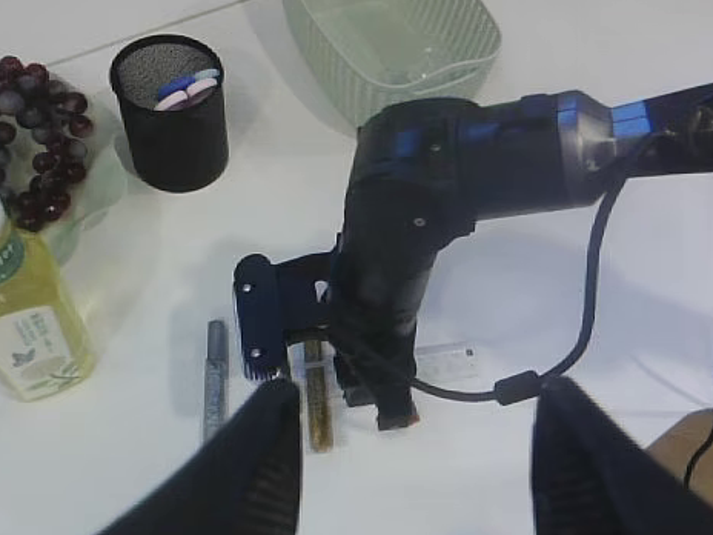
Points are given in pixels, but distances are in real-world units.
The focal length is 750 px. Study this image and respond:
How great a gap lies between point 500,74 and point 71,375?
1.601 ft

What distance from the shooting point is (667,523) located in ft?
0.253

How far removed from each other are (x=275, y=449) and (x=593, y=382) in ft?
1.777

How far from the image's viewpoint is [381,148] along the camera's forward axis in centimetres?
39.6

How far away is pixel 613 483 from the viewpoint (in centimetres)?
8.5

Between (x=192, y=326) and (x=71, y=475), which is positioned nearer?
(x=71, y=475)

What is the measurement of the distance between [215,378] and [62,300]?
129 mm

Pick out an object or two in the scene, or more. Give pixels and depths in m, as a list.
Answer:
- green basket (388, 16): 0.785 m
- black pen holder (171, 116): 0.567 m

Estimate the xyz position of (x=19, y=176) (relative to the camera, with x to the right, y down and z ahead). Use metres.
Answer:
(-0.277, -0.076, 0.644)

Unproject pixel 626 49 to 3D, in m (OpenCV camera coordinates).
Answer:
(0.292, -0.236, 0.796)

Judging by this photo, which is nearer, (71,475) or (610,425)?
(610,425)

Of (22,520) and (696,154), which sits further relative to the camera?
(22,520)

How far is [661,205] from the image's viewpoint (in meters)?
0.694

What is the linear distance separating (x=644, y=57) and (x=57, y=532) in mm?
699

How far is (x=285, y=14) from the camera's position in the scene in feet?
2.349

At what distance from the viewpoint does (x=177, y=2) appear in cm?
76.5

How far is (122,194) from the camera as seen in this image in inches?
23.14

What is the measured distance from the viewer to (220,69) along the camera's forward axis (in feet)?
1.930
